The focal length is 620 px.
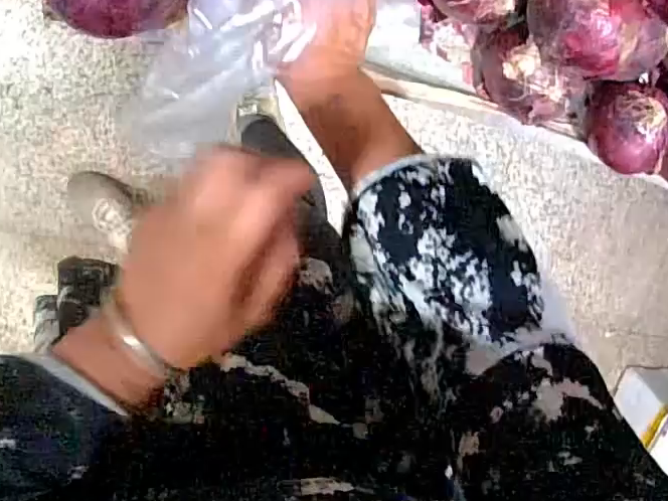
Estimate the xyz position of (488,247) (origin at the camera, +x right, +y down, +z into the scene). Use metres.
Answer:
(0.088, -0.003, 0.344)

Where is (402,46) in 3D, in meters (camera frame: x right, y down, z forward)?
(0.059, -0.165, 0.484)

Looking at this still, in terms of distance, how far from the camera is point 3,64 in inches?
39.04

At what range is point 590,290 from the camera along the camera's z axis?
59.30 inches

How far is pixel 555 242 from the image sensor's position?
1.431 meters

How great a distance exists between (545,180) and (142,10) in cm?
115.3

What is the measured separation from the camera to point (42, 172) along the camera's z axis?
3.568ft

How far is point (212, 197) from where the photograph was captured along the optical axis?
10.55 inches

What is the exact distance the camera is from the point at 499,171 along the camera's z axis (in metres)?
1.309

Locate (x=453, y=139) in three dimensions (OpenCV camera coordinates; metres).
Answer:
(0.249, -0.228, 1.256)

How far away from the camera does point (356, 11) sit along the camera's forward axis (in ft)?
1.316

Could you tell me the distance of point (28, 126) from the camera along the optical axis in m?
1.054

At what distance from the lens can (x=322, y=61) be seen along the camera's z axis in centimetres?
38.2
